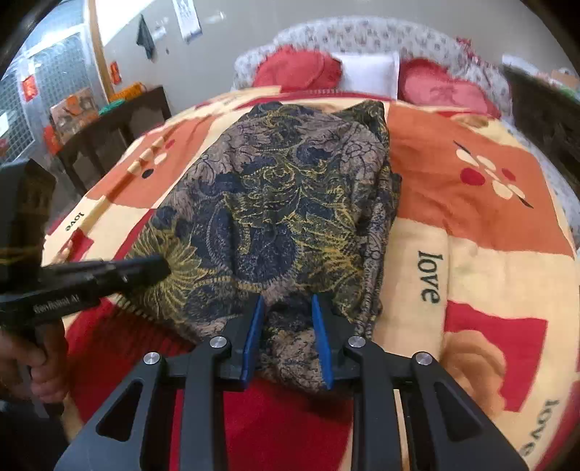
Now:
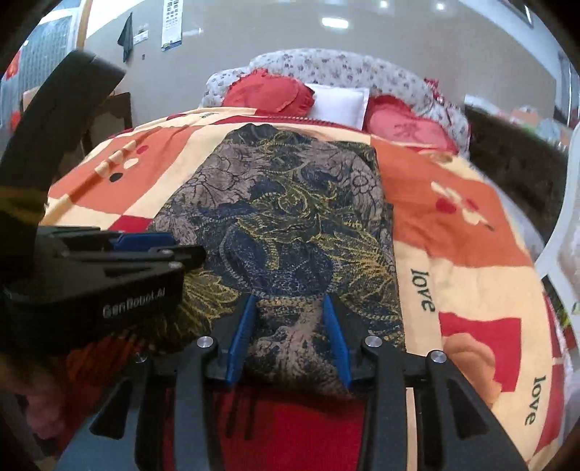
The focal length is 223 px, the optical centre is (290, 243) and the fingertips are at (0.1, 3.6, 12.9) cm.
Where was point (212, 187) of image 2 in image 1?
[212, 161]
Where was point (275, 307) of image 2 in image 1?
[237, 289]
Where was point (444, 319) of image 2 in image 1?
[454, 311]
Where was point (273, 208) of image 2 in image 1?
[259, 184]
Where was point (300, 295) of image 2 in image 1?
[258, 281]
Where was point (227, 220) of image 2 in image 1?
[218, 197]
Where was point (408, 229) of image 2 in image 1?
[423, 204]
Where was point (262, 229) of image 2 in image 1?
[242, 213]
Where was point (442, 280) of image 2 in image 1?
[462, 264]
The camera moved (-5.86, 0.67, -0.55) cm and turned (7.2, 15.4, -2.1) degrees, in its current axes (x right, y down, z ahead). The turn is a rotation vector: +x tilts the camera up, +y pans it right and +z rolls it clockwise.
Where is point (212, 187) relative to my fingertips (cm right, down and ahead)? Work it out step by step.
Match in image 1: (212, 161)
Lens distortion: small
Without the rotation = (212, 161) rotated by (-7.2, -15.4, 2.1) degrees = (144, 178)
Shift in x = 144 - 212 = -68 px
Pixels from centre = 144 - 290 = -146 px
Depth = (focal length × move right - pixels from centre × move ahead) / shift = (223 × (-5.86) - (-146) × (-0.55)) / (-68) = (-1306.78 - 80.3) / (-68) = -1387.08 / (-68) = 20.4 cm
Right of the camera ≈ -7.7 cm
Down from the camera ≈ -5.5 cm
From the fingertips = (right, down, depth) - fingertips = (-7.7, -5.5, 20.4) - (0.1, 3.6, 12.9) = (-7.8, -9.1, 7.5) cm
Is that point where the fingertips would close? no
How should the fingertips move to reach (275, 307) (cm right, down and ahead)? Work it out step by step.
Match in image 1: (237, 289)
Lens distortion: small
Without the rotation = (237, 289) rotated by (-7.2, -15.4, 2.1) degrees = (161, 323)
Shift in x = 161 - 275 = -114 px
Pixels from centre = 161 - 290 = -129 px
Depth = (focal length × move right - pixels from centre × move ahead) / shift = (223 × (-5.86) - (-129) × (-0.55)) / (-114) = (-1306.78 - 70.95) / (-114) = -1377.73 / (-114) = 12.1 cm
Right of the camera ≈ -0.9 cm
Down from the camera ≈ 3.6 cm
From the fingertips = (right, down, depth) - fingertips = (-0.9, 3.6, 12.1) - (0.1, 3.6, 12.9) = (-1.0, 0.0, -0.8) cm
Is that point where the fingertips would close? yes
